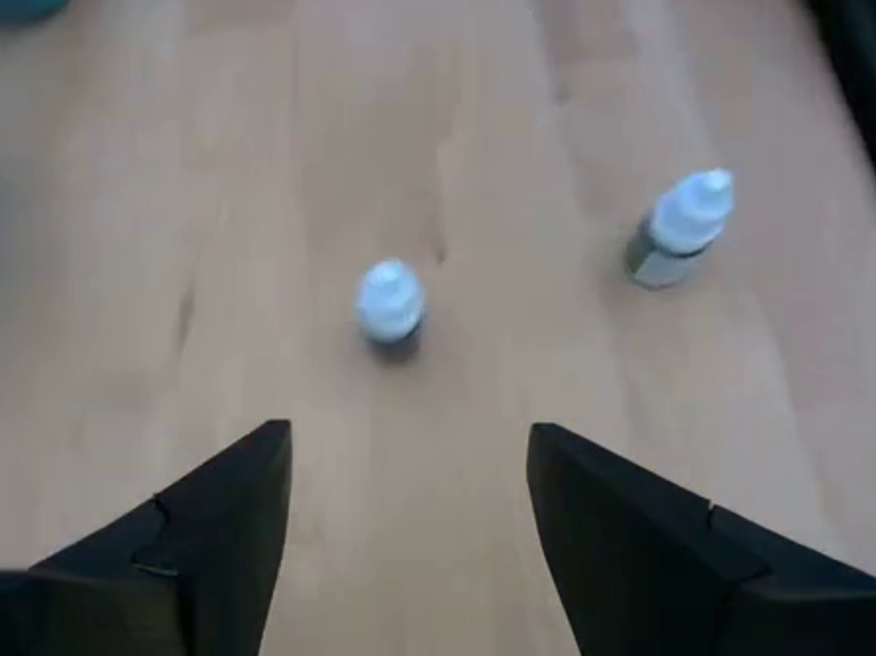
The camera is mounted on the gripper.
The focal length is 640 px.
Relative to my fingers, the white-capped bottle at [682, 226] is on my right.
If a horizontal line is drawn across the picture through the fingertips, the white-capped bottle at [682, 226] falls above it.
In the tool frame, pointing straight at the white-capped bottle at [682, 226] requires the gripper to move up.
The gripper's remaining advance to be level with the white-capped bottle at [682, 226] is 3.0 inches.
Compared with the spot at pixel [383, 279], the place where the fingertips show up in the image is lower.
